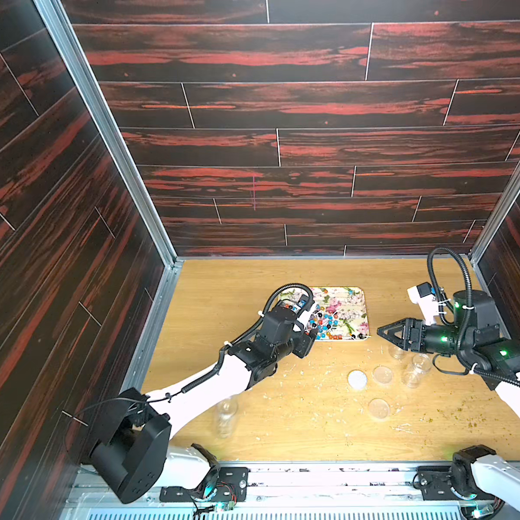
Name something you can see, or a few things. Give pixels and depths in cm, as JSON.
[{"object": "white patterned jar lid", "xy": [357, 380], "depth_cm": 90.7}, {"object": "clear plastic jar lid", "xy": [382, 375], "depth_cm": 92.6}]
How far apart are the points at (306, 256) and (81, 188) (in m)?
0.724
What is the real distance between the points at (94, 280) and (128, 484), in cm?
59.4
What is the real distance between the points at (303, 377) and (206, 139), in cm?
72.5
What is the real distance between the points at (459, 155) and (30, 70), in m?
1.044
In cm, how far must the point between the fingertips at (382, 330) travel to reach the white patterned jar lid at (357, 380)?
25.0
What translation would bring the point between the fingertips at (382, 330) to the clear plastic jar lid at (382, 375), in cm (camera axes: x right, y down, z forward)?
4.8, 15.7, 20.3
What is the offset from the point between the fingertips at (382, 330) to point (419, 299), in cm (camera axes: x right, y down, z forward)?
6.3, -7.4, -5.8
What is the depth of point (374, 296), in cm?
110.6
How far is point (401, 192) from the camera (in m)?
1.015
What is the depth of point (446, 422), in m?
0.845
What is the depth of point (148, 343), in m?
1.022
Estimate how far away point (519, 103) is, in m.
0.819
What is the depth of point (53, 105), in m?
0.698
